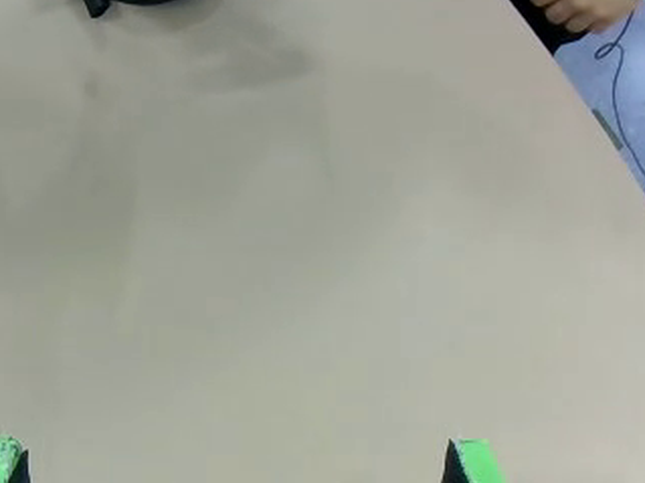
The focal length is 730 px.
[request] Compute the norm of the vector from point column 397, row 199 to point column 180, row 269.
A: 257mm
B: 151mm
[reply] B
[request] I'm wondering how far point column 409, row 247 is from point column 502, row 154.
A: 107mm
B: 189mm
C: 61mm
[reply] A
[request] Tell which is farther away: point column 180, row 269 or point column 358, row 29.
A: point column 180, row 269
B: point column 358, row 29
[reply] B
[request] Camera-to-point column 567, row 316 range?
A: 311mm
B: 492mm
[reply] B
